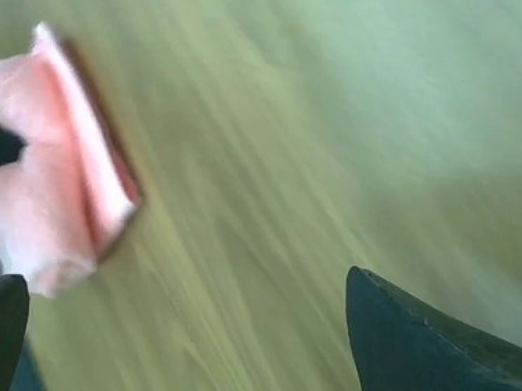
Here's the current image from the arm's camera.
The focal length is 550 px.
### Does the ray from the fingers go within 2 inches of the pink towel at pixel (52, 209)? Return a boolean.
False

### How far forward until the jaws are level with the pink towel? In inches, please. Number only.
4.2

